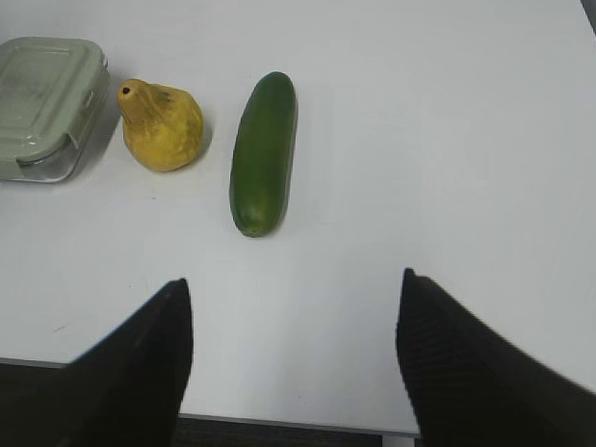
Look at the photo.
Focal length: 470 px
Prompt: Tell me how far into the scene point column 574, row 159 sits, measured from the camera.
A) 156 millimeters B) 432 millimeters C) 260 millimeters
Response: B)

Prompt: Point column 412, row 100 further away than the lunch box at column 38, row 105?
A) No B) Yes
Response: B)

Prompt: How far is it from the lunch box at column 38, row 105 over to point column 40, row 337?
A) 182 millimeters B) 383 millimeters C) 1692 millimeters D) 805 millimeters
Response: A)

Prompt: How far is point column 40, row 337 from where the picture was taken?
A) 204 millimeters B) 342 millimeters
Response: B)

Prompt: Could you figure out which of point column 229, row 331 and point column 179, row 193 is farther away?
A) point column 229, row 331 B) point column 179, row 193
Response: B)

